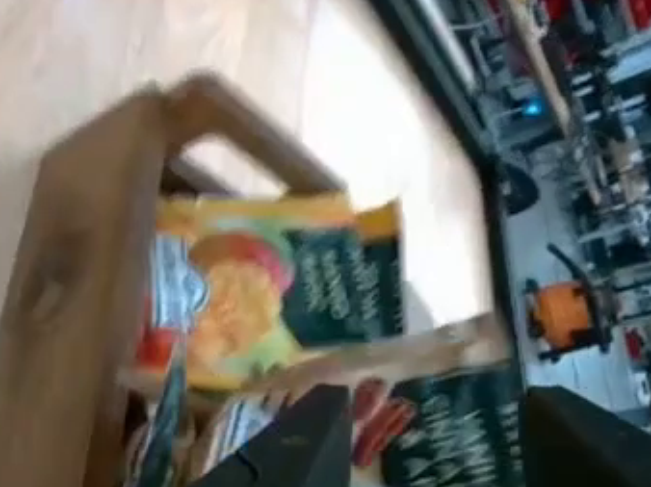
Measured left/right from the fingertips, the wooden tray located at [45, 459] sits 8.0 cm left.
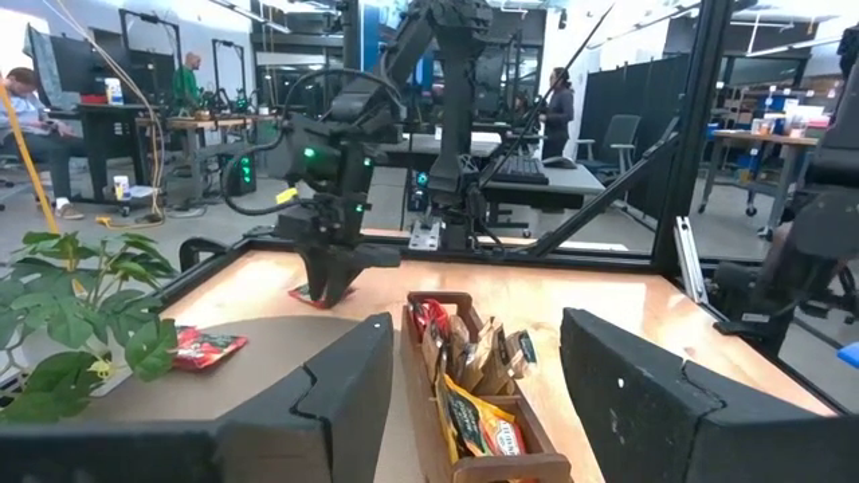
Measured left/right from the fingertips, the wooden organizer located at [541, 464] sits 5.1 cm right.
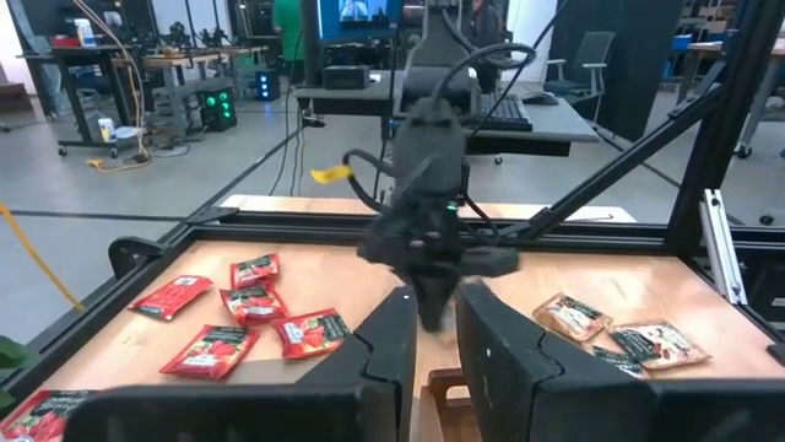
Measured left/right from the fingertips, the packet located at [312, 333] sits 9.9 cm left.
